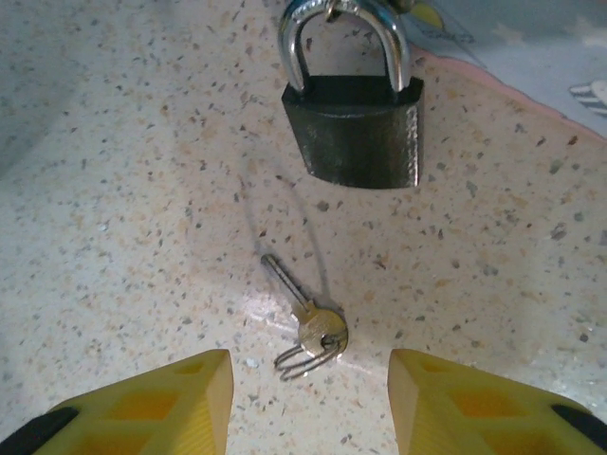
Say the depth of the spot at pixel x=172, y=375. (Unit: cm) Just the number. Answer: 7.6
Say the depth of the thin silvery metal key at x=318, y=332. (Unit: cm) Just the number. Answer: 12.1
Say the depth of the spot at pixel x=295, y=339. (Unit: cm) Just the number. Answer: 12.5
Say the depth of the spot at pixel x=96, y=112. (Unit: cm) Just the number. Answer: 14.4
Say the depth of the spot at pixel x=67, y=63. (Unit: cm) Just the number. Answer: 14.7
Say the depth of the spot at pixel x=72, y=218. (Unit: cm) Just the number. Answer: 15.7
